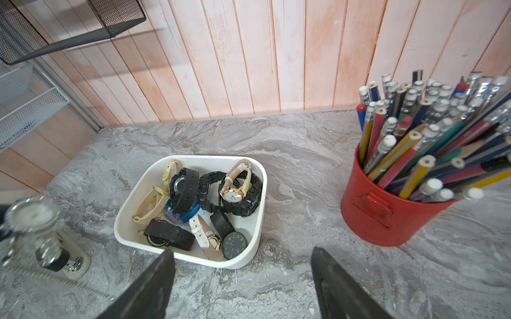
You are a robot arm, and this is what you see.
Sweeping across the image from its left edge, which of the red cup or the black watch at (185,193) would the gripper draw level with first?

the black watch

A list of the two items meant to run from left to right was accidentally written right to left. Which item heads that mistaken list, the thin cream-strapped watch at (233,195) or the red cup?

the red cup

Towing the red cup and the black watch at (185,193) away from the lens together, is the red cup the trailing one?

yes

Is the claim 'the black watch at (185,193) is nearer the camera than the red cup' false?

yes

